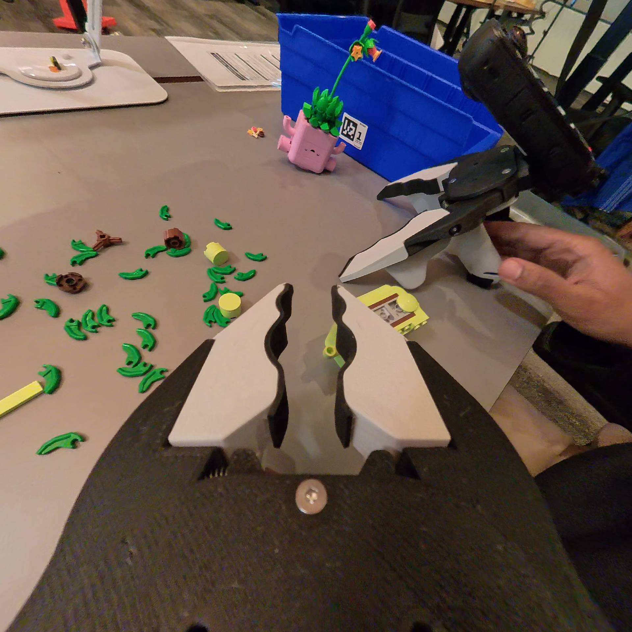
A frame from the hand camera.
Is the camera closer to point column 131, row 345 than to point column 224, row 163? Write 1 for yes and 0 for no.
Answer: 1
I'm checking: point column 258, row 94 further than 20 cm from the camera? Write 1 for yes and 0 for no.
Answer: 1
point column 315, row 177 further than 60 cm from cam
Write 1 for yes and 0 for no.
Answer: 0
